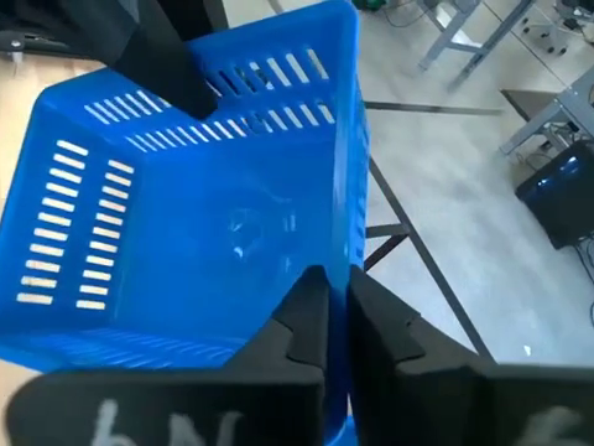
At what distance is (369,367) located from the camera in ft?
0.219

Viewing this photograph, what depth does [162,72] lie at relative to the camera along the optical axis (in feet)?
0.474

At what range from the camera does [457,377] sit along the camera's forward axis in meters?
0.041

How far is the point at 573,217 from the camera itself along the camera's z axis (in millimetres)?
2235

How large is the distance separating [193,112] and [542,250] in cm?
249.3

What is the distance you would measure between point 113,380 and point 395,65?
3179 millimetres

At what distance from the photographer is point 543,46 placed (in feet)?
13.523

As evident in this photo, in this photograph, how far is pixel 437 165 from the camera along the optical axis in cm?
231.6

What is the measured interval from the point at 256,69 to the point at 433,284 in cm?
170.6

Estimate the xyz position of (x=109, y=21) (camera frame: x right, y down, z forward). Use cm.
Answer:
(-6.2, -6.6, 12.8)

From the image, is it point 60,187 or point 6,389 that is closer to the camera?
point 60,187

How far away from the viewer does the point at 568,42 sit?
13.492ft

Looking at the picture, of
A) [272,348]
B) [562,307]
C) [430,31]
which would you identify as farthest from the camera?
[430,31]

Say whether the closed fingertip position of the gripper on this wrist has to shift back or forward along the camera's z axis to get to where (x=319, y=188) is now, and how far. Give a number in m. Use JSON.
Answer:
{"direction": "forward", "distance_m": 0.067}

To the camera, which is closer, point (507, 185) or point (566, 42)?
point (507, 185)

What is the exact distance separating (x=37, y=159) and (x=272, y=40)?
0.123 m

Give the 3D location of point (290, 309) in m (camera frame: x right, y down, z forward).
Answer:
(-0.001, 0.017, 0.078)

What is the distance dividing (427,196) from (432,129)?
0.661 meters

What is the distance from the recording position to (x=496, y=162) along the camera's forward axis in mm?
2631

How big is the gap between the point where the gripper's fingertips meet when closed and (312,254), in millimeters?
61

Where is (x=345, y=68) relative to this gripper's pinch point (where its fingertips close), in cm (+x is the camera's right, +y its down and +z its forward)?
(0.8, -6.3, 0.8)

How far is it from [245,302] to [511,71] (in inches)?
171.54

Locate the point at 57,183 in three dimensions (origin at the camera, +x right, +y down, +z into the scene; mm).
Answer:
(-115, -19, 187)

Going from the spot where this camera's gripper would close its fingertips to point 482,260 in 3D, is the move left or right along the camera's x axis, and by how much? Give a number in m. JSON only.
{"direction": "right", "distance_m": 0.880}

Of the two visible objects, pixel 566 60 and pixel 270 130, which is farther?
pixel 566 60

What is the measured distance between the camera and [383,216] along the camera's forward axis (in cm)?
185.6

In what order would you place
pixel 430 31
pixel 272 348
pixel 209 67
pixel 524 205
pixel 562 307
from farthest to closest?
pixel 430 31 → pixel 524 205 → pixel 562 307 → pixel 209 67 → pixel 272 348
